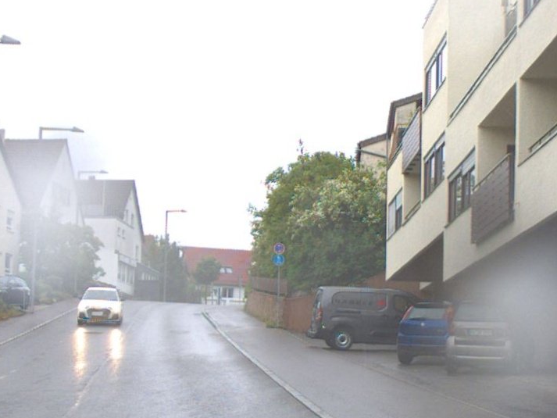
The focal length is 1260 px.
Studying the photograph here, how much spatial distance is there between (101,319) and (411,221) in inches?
643

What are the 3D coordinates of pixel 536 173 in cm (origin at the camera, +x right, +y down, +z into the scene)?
(483, -63, 2355)

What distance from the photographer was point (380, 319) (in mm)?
37419

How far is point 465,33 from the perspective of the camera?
3423cm

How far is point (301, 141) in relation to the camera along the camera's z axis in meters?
61.6

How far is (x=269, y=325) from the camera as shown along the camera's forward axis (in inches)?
1992

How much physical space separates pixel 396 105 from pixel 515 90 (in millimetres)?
40806

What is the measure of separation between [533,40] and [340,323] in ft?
49.3

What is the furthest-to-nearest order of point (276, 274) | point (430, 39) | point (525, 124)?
1. point (276, 274)
2. point (430, 39)
3. point (525, 124)

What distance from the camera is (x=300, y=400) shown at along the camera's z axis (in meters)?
20.2

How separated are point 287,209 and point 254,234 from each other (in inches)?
126

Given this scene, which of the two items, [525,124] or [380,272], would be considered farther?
[380,272]

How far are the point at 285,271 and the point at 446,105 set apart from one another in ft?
76.4

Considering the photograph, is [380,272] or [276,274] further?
[276,274]

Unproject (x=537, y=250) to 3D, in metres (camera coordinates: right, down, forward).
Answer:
(5.53, 0.83, 26.68)

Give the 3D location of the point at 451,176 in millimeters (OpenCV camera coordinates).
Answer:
(4569, -832, 33099)

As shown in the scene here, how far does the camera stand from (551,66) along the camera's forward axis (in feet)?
78.6

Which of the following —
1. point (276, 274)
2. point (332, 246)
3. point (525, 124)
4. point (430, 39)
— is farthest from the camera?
point (276, 274)

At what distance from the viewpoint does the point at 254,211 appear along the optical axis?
57.3 metres

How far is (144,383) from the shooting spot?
937 inches

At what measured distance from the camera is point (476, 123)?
29.6 metres

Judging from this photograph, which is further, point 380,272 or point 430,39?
point 380,272

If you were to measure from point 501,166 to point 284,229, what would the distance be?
79.7 feet
